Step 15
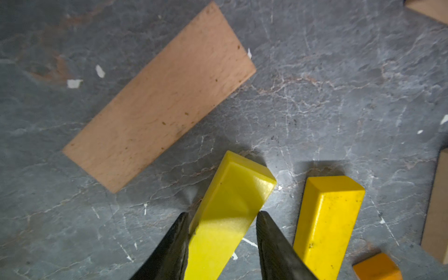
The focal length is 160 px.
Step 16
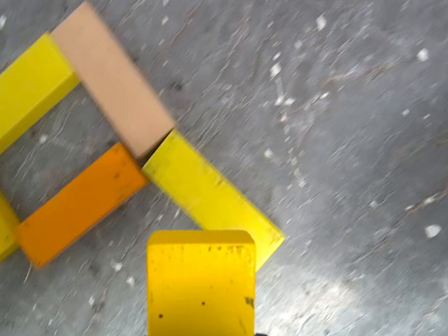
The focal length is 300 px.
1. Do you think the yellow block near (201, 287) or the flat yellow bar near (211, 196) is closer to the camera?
The yellow block.
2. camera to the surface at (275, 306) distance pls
Around 18.2 centimeters.
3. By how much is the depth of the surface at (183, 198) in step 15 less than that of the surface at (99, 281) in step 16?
8.5 centimeters.
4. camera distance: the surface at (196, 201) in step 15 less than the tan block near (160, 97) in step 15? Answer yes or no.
No.
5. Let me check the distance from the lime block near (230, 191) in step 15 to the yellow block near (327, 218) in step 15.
Around 6.3 centimeters.
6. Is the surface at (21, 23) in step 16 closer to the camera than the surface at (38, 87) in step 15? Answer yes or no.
No.
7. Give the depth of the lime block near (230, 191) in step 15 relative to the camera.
Around 8.0 centimeters.
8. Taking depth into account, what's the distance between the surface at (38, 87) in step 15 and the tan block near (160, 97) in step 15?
Around 6.2 centimeters.
